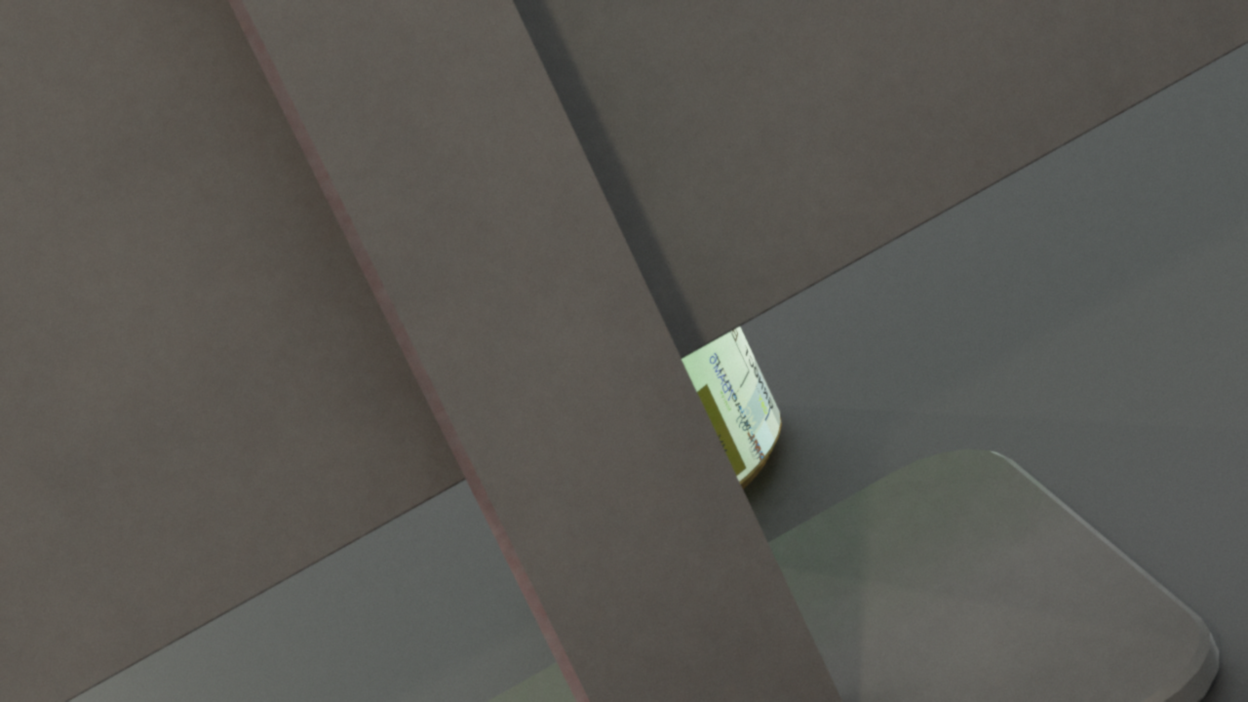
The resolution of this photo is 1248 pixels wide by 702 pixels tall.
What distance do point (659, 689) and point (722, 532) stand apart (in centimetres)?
4.1

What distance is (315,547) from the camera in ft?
4.090

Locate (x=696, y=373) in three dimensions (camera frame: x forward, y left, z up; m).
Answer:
(1.418, -0.020, -0.006)

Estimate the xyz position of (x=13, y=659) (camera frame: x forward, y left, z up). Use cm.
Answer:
(123.1, 14.2, -7.2)

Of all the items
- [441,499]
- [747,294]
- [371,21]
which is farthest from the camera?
[441,499]

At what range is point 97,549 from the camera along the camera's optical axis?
48.39 inches

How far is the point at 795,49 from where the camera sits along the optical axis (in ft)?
4.091

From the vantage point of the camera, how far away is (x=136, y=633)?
48.77 inches

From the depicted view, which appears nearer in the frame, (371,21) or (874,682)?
(371,21)

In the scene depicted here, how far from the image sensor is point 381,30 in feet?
3.886

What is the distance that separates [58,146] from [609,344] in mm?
136

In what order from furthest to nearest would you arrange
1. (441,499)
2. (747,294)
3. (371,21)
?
(441,499) → (747,294) → (371,21)

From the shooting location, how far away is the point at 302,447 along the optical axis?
123.8cm

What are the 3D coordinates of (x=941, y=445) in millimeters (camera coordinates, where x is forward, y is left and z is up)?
(1412, -85, -25)

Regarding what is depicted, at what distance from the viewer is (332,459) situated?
1.241m

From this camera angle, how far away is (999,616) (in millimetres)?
1300

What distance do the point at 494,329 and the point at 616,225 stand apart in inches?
1.45

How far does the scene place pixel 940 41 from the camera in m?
1.258

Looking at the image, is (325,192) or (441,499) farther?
(441,499)

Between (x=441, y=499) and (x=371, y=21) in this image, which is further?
(x=441, y=499)

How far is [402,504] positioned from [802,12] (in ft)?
0.492

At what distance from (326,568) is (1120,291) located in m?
0.240

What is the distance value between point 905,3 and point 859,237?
0.190 ft
